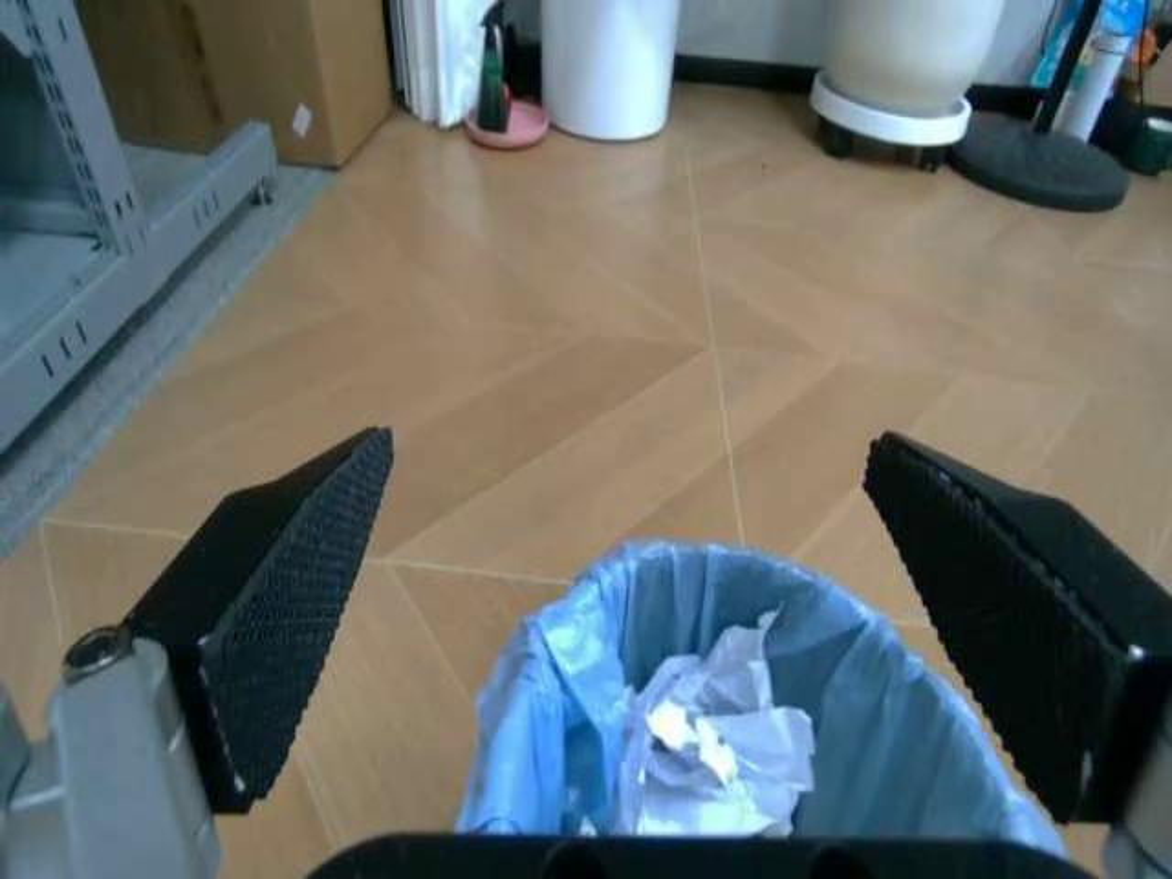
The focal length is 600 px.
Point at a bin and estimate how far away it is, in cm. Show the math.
Location: (608, 50)
Edge pixels: (542, 70), (671, 70)
Apparent span = 671 − 542 = 129 px
Physical span ≈ 32.6 cm
Distance from the camera = focal length × physical span / apparent span = 600 × 32.6 / 129 = 151.6 cm
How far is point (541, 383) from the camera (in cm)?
88.1
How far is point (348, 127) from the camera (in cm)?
135.2
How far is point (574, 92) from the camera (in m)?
1.489
